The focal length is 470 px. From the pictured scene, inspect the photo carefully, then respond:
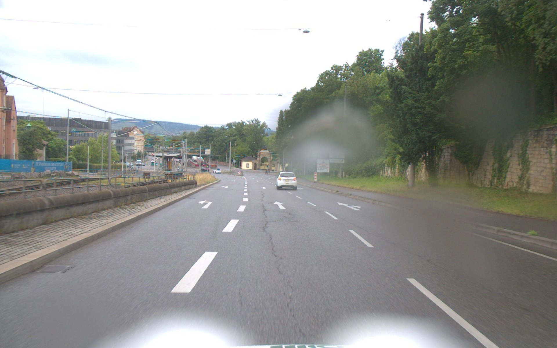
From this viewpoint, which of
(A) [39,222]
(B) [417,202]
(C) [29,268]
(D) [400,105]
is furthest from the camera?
(D) [400,105]

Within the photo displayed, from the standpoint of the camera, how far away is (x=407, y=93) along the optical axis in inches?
1086

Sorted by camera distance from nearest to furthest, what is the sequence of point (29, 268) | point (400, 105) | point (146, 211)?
1. point (29, 268)
2. point (146, 211)
3. point (400, 105)

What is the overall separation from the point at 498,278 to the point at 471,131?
71.5ft

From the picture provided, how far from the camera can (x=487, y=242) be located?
10321mm

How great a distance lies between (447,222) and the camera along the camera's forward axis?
14357 mm

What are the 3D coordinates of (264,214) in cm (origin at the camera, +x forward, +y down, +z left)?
(1623, 143, 64)

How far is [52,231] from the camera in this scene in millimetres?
9861

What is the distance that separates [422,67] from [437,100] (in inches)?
157

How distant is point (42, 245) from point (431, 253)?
278 inches

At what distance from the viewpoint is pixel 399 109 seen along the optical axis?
1284 inches

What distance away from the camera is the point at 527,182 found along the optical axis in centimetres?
2348

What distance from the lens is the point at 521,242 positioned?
1032cm

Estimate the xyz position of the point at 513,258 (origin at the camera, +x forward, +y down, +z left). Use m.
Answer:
(8.49, 1.51, -4.18)

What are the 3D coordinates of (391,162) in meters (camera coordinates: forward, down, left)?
(45.21, -0.81, -10.49)

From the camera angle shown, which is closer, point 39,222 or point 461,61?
point 39,222

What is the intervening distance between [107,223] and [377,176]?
35366 mm

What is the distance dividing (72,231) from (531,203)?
16.4m

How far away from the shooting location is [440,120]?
2630cm

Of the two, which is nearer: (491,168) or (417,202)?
(417,202)

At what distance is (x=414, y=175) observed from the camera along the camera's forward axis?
3311 centimetres

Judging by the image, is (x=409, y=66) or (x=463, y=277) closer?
(x=463, y=277)

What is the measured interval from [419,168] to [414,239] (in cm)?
2875
